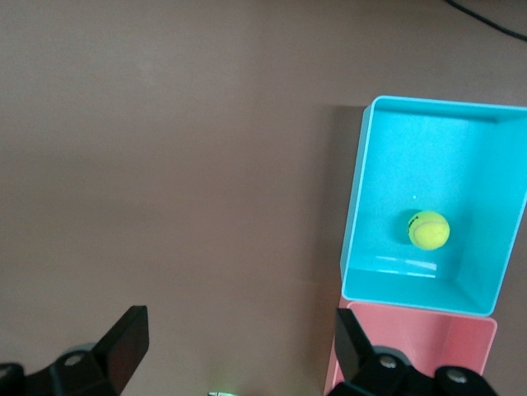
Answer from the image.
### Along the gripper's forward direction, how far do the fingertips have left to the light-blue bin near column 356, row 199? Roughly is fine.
About 14in along the axis.

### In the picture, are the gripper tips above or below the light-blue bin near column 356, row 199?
The gripper tips appear below the light-blue bin near column 356, row 199 in the picture.

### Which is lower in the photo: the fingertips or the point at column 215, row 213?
In the photo, the fingertips appear lower than the point at column 215, row 213.

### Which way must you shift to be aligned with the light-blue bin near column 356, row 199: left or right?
My answer: right.

